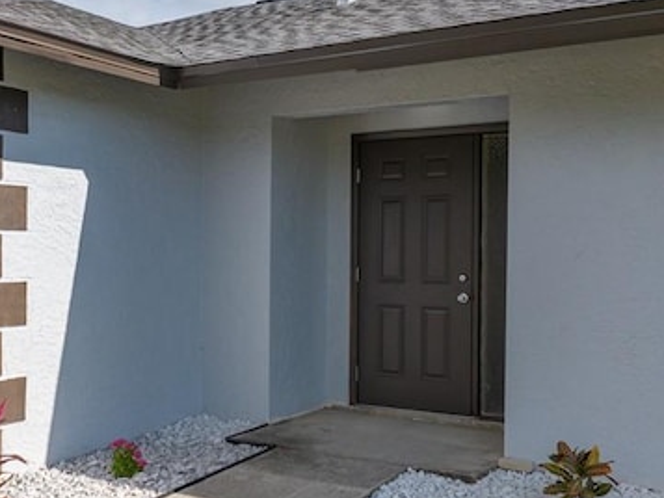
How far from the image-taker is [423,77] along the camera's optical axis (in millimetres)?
5569

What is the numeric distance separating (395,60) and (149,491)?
124 inches

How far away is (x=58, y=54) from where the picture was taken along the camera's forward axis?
472 cm

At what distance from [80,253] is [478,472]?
3123 millimetres

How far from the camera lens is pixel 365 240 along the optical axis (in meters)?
6.82

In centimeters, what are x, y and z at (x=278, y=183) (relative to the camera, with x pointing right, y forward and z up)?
(-45, 623, 54)

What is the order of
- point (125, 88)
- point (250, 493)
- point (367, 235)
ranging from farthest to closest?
1. point (367, 235)
2. point (125, 88)
3. point (250, 493)

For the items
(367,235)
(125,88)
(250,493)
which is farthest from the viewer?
(367,235)

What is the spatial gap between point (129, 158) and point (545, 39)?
3.04 m

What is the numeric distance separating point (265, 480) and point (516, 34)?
3121 mm

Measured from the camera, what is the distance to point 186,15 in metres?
8.37

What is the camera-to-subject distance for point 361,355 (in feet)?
22.5

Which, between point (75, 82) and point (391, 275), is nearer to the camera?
point (75, 82)

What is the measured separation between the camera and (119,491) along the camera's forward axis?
463 centimetres

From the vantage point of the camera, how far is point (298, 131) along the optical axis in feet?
21.3

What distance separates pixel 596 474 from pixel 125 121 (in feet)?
13.1

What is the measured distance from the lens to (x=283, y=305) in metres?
6.32

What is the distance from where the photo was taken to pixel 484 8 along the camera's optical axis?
16.9 ft

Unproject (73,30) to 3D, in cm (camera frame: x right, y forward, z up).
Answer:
(-179, 525, 151)

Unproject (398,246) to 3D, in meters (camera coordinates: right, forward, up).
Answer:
(0.57, 6.66, 0.02)

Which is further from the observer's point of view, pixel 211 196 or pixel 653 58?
pixel 211 196

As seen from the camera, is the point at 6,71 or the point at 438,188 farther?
the point at 438,188

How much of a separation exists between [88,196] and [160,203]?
0.76m
